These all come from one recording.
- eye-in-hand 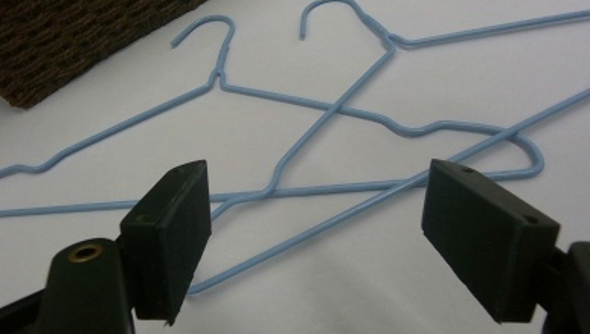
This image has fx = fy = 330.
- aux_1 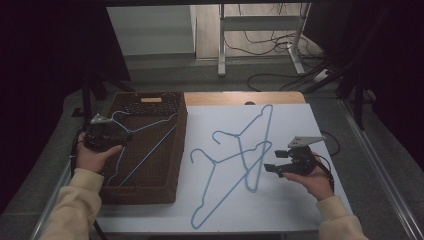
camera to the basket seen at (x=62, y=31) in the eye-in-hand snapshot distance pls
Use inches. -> 10.8 in.
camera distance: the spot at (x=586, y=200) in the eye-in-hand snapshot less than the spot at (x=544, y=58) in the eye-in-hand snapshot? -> Yes.
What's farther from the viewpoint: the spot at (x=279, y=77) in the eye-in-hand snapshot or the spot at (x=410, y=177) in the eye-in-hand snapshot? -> The spot at (x=279, y=77) in the eye-in-hand snapshot.
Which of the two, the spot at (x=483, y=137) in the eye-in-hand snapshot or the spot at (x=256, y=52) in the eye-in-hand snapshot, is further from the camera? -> The spot at (x=256, y=52) in the eye-in-hand snapshot.
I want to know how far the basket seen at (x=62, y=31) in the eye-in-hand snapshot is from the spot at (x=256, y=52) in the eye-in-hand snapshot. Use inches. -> 6.6 in.
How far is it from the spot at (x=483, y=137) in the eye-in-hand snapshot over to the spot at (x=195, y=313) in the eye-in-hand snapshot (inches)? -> 7.5 in.
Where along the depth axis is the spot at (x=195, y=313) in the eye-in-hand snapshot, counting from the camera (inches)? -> 6.8 in.
